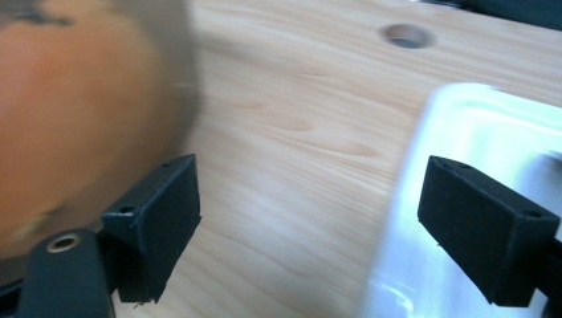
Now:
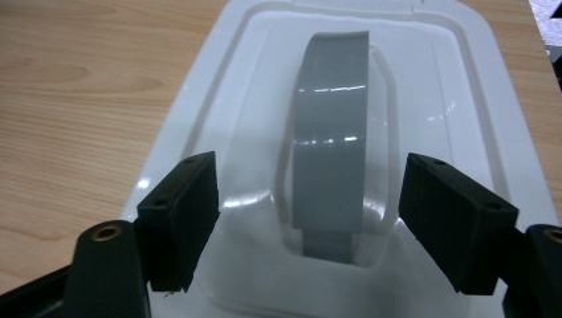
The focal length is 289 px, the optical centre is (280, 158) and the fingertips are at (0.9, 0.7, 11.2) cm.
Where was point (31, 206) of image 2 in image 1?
[280, 238]
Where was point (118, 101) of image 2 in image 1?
[340, 160]
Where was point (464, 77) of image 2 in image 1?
out of view
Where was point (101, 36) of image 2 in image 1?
[316, 95]
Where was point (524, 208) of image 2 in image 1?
out of view
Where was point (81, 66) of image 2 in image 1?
[305, 120]
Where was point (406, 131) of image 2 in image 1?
out of view
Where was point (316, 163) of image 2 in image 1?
out of view
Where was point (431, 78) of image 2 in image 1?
out of view
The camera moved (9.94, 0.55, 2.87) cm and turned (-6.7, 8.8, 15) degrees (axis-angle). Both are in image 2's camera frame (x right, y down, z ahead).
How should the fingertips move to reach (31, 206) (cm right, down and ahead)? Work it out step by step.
Same point in image 1: (280, 238)
Lens distortion: small
Corrected for the turn = (280, 238) rotated by (6.7, -8.8, -15) degrees = (252, 206)
Disparity in x = 252 − 31 = 221 px
Pixels from centre = 252 − 280 = -28 px
Depth = (focal length × move right − pixels from centre × move ahead) / disparity = (289 × 9.94 − (-28) × 2.87) / 221 = (2872.66 − (-80.36)) / 221 = 2953.02 / 221 = 13.4 cm
Right of the camera = (x − centre x) × depth / focal length = (31 − 280) × 13.4 / 289 = -11.5 cm
Down from the camera = (y − centre y) × depth / focal length = (206 − 158) × 13.4 / 289 = 2.2 cm
Offset = (right, down, depth) − fingertips = (-11.5, 2.2, 13.4) − (0.9, 0.7, 11.2) = (-12.4, 1.5, 2.2) cm
Is that point where the fingertips would close? no
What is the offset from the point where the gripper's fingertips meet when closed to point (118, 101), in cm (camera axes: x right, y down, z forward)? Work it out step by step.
Same point in image 1: (340, 160)
Lens distortion: small
Corrected for the turn = (340, 160) rotated by (6.7, -8.8, -15) degrees = (290, 117)
Disparity in x = 290 − 118 = 172 px
Pixels from centre = 290 − 280 = 10 px
Depth = (focal length × move right − pixels from centre × move ahead) / disparity = (289 × 9.94 − 10 × 2.87) / 172 = (2872.66 − 28.7) / 172 = 2843.96 / 172 = 16.5 cm
Right of the camera = (x − centre x) × depth / focal length = (118 − 280) × 16.5 / 289 = -9.2 cm
Down from the camera = (y − centre y) × depth / focal length = (101 − 158) × 16.5 / 289 = -3.3 cm
Offset = (right, down, depth) − fingertips = (-9.2, -3.3, 16.5) − (0.9, 0.7, 11.2) = (-10.1, -4.0, 5.3) cm
Is that point where the fingertips would close? no
